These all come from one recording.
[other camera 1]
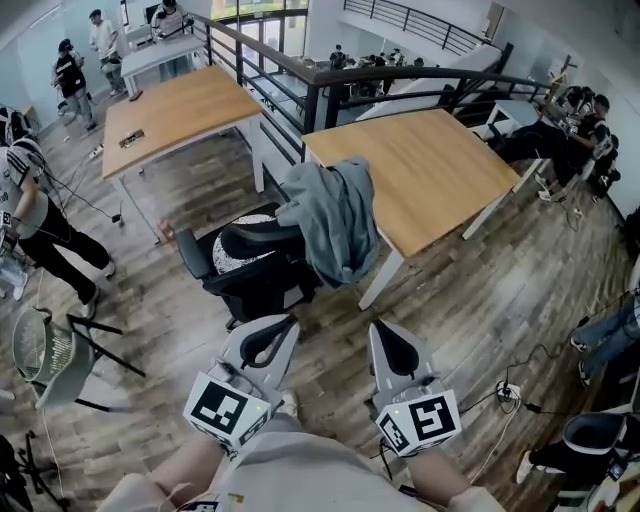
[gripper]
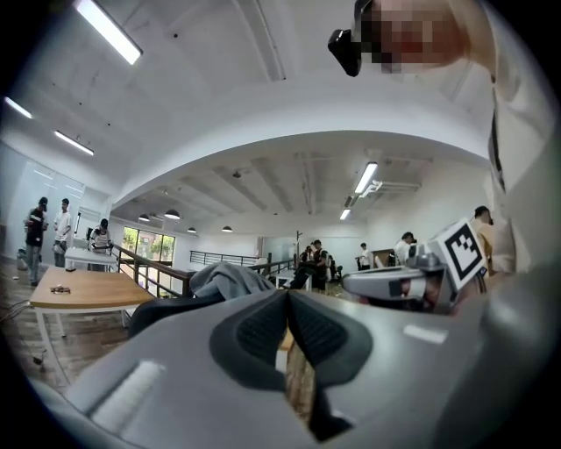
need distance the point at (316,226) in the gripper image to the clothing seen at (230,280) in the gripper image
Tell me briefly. Straight line: 5.72 metres.
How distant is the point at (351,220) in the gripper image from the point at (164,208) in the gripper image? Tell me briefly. I'd say 8.94 metres.
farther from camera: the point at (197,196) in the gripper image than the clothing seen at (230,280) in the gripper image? yes
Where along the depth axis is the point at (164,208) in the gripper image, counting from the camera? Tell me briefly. About 5.21 metres from the camera.
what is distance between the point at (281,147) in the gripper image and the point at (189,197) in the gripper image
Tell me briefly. Around 5.51 metres.
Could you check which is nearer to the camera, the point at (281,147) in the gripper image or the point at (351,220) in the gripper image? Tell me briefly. The point at (281,147) in the gripper image is closer.
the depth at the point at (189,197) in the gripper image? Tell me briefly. Maybe 4.84 metres.
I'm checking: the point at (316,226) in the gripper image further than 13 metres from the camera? no
